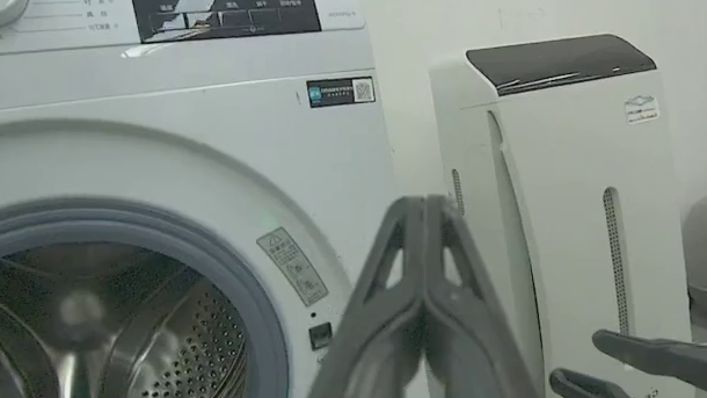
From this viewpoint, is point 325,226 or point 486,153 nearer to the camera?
point 325,226

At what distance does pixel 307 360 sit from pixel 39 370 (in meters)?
0.22

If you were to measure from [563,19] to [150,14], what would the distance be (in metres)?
1.01

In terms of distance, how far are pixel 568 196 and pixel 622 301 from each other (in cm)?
23.2

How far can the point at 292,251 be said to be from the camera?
0.54 meters

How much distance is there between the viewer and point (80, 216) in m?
0.47

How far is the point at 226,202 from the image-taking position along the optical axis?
510 mm

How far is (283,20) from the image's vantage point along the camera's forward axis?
1.669 feet

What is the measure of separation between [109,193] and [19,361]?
0.16 m

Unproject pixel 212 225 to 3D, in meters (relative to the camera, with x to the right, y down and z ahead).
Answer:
(-0.119, 0.023, 0.508)

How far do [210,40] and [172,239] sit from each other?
168 millimetres

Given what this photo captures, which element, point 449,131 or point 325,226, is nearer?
point 325,226

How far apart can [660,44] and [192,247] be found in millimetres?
1280

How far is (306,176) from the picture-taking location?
1.706ft

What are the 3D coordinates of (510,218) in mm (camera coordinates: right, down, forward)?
(240, 32, 852)

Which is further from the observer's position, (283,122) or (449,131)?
(449,131)

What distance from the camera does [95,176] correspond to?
46.8 centimetres

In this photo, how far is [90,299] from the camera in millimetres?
524

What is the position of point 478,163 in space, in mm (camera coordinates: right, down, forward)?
(192, -54, 862)

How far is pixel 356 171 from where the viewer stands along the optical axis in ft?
1.76

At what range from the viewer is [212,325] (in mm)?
542
